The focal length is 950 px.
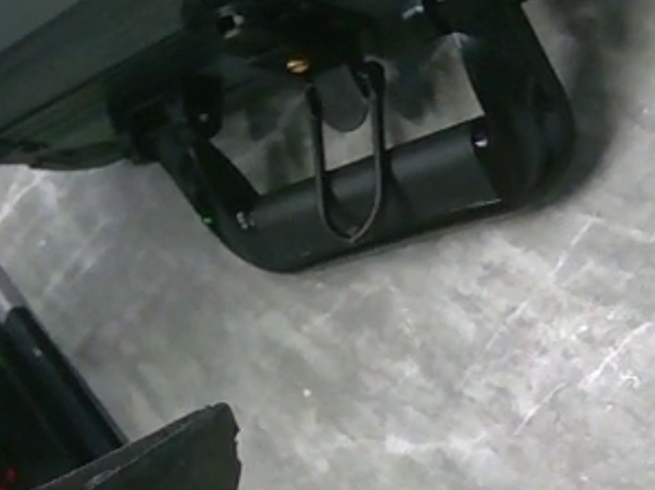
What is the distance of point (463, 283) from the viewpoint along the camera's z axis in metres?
0.28

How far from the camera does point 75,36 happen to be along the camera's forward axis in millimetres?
270

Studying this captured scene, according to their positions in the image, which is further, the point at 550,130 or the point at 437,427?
the point at 437,427

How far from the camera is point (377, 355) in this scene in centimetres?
29.9

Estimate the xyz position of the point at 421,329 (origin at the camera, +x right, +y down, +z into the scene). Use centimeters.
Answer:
(2.9, 2.5, 28.6)

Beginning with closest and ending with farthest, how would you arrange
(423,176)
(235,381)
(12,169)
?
(423,176), (235,381), (12,169)

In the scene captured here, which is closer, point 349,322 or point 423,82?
point 423,82

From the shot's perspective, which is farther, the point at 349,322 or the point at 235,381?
the point at 235,381

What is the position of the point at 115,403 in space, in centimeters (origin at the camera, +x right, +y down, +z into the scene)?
(-8.2, 6.4, 40.3)

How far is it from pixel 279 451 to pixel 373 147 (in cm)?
12.1

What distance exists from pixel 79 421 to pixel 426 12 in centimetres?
25.8

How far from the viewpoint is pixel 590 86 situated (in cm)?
24.5

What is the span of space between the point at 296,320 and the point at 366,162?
7.5 centimetres

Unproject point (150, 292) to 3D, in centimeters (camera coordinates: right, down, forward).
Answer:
(-6.5, 1.9, 38.6)

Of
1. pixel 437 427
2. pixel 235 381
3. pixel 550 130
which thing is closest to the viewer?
pixel 550 130

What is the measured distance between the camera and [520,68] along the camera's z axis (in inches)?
9.02

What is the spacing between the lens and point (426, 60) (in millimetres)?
285

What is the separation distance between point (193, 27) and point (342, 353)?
109 mm

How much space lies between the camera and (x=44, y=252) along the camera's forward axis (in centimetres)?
44.1

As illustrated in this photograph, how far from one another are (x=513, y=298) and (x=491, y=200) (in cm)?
3.1

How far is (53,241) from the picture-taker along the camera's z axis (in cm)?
43.5

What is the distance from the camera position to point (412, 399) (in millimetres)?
288

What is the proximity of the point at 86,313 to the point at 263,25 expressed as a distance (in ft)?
0.67
